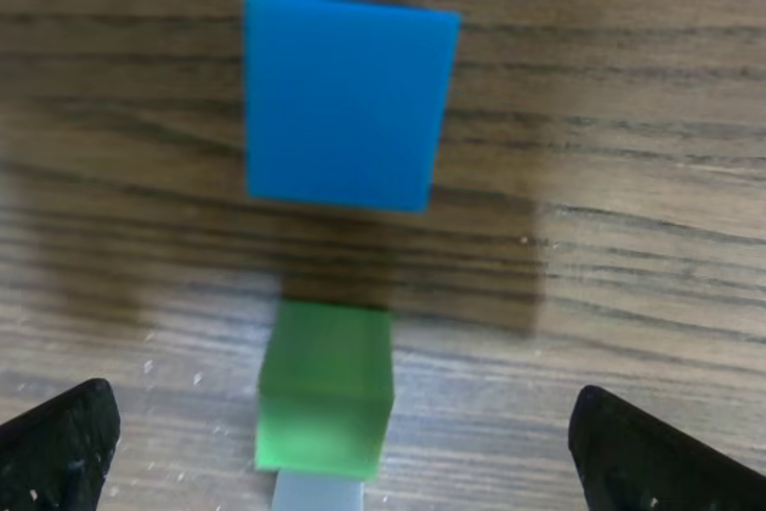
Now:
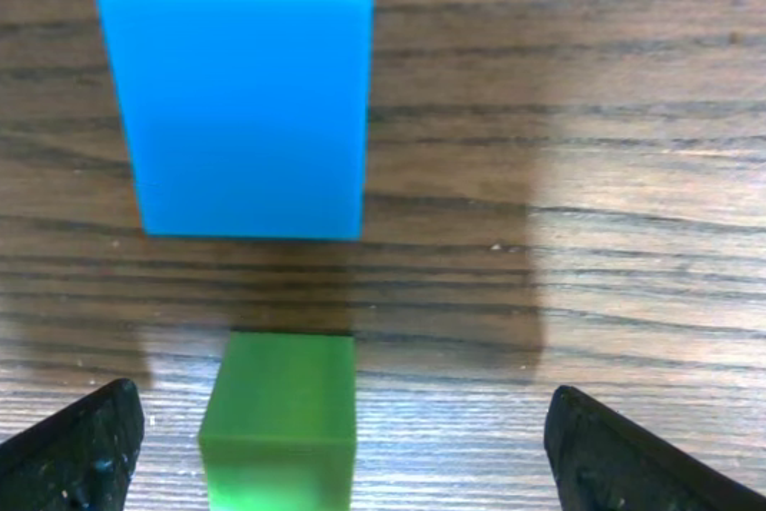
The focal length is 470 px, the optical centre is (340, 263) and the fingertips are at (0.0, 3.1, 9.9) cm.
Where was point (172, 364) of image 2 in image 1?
[224, 326]
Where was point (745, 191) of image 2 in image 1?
[748, 205]
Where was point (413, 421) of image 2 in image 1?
[432, 396]
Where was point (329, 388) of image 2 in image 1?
[370, 353]
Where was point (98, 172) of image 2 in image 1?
[186, 147]
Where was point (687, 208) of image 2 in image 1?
[697, 217]
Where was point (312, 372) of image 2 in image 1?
[355, 339]
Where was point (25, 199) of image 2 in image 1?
[119, 166]
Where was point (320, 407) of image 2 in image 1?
[362, 368]
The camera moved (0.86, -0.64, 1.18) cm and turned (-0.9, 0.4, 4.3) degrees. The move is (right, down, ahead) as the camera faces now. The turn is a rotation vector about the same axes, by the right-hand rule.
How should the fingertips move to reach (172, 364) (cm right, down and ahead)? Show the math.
Same point in image 1: (224, 326)
Lens distortion: small
With the camera's turn undone = (224, 326) rotated by (0.9, -0.4, -4.3) degrees = (226, 327)
Shift in x = 226 - 172 = 54 px
Pixels from centre = 226 - 340 = -114 px
Depth = (focal length × move right - pixels from centre × move ahead) / shift = (470 × 0.86 - (-114) × 1.18) / 54 = (404.2 - (-134.52)) / 54 = 538.72 / 54 = 10.0 cm
Right of the camera = (x - centre x) × depth / focal length = (172 - 340) × 10.0 / 470 = -3.6 cm
Down from the camera = (y - centre y) × depth / focal length = (364 - 263) × 10.0 / 470 = 2.1 cm
Offset = (right, down, depth) - fingertips = (-3.6, 2.1, 10.0) - (0.0, 3.1, 9.9) = (-3.6, -1.0, 0.1) cm
If I closed now, would that point be between the fingertips? maybe
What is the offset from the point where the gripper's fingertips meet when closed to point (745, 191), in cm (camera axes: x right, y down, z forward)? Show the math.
Same point in image 1: (748, 205)
Lens distortion: small
With the camera's turn undone = (748, 205) rotated by (0.9, -0.4, -4.3) degrees = (738, 168)
Shift in y = 168 - 191 = -23 px
Pixels from centre = 168 - 263 = -95 px
Depth = (focal length × move down - pixels from centre × move ahead) / shift = (470 × (-0.64) - (-95) × 1.18) / (-23) = (-300.8 - (-112.1)) / (-23) = -188.7 / (-23) = 8.2 cm
Right of the camera = (x - centre x) × depth / focal length = (745 - 340) × 8.2 / 470 = 7.1 cm
Down from the camera = (y - centre y) × depth / focal length = (191 - 263) × 8.2 / 470 = -1.3 cm
Offset = (right, down, depth) - fingertips = (7.1, -1.3, 8.2) - (0.0, 3.1, 9.9) = (7.1, -4.4, -1.7) cm
If I closed now, would that point be between the fingertips? no
